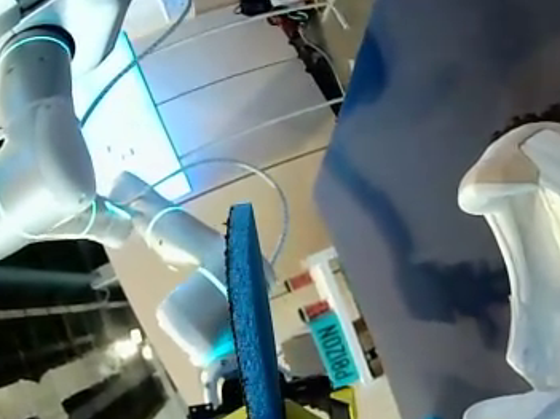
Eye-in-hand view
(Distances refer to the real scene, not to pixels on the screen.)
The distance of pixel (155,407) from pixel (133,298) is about 5.62 meters.
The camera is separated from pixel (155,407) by 6.00 meters.
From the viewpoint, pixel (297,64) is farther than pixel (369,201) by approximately 1.87 meters.
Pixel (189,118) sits 2.31 meters from the camera.
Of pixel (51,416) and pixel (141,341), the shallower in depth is pixel (51,416).
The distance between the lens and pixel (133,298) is 2.04 meters.
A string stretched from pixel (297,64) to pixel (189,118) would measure 0.92 meters.
